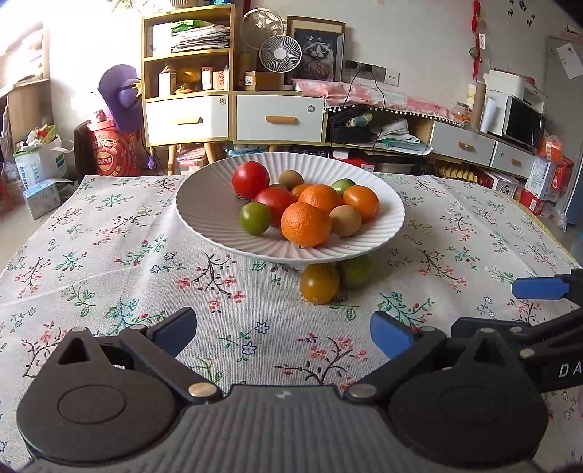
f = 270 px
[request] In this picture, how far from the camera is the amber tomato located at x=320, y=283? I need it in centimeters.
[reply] approximately 18.1 centimeters
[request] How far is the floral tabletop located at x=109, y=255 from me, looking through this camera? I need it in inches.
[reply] approximately 8.4 inches
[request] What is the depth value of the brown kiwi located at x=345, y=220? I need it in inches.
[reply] approximately 8.2 inches
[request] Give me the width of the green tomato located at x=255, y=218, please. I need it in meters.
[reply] approximately 0.026 meters
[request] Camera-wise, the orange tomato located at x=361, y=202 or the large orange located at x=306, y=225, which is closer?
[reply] the large orange
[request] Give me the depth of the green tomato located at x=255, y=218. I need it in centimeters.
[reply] approximately 21.7 centimeters
